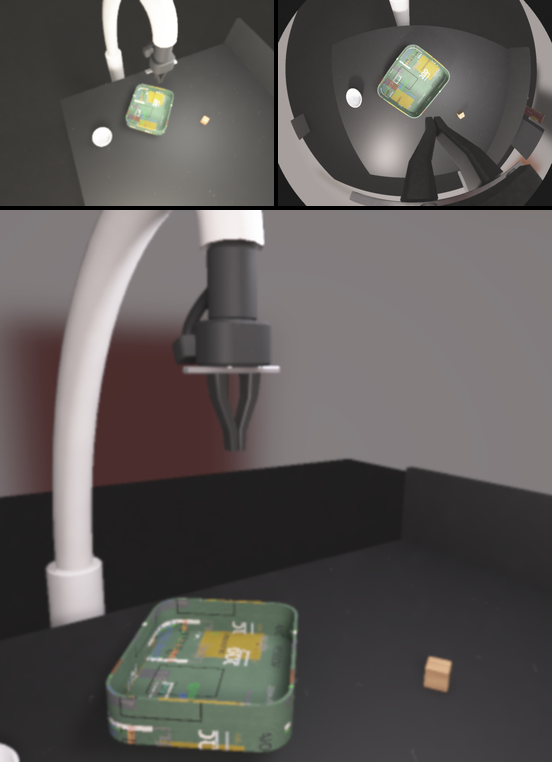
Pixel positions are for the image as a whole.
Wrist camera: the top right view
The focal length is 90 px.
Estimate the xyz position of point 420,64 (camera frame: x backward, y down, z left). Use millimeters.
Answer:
(-332, -145, -22)

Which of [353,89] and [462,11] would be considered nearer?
[353,89]

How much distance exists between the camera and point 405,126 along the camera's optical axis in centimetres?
41.6

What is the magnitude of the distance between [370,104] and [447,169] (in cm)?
71.0

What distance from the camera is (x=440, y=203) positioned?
22mm

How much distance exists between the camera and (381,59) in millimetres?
320

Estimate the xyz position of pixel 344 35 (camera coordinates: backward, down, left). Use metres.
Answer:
(-0.832, -0.992, 1.037)

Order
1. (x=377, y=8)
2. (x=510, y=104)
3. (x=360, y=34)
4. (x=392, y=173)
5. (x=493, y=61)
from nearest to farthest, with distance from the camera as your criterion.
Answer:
1. (x=360, y=34)
2. (x=493, y=61)
3. (x=510, y=104)
4. (x=392, y=173)
5. (x=377, y=8)

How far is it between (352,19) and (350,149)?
2369 millimetres

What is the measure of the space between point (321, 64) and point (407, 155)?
6.248 ft

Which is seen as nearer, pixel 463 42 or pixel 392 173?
pixel 463 42

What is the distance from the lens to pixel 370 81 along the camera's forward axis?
1.133 feet

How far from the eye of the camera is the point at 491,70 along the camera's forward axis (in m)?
0.344

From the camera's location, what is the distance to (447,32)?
0.291 m

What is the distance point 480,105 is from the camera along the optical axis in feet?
1.316

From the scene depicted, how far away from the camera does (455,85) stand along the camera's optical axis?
0.364 meters

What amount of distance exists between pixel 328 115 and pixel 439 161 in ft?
6.346
